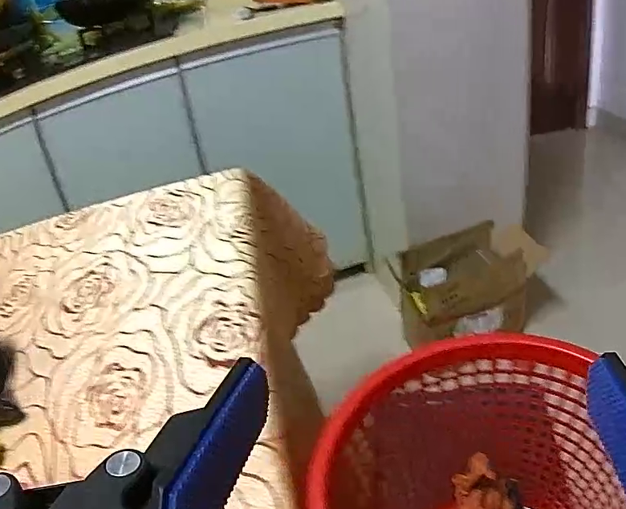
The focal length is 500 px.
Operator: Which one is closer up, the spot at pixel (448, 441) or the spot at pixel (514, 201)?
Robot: the spot at pixel (448, 441)
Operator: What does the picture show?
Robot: A gripper with blue-padded fingers is beside a cloth-covered table and over a red plastic basket, with cabinets and an open cardboard box in the background.
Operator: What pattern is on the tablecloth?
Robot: It has a pattern of swirling roses outlined in brown.
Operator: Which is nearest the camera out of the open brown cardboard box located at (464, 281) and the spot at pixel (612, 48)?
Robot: the open brown cardboard box located at (464, 281)
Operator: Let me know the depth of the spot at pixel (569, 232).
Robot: 144 cm
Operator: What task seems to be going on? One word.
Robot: Tidying
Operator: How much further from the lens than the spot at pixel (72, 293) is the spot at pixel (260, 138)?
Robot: 73 cm
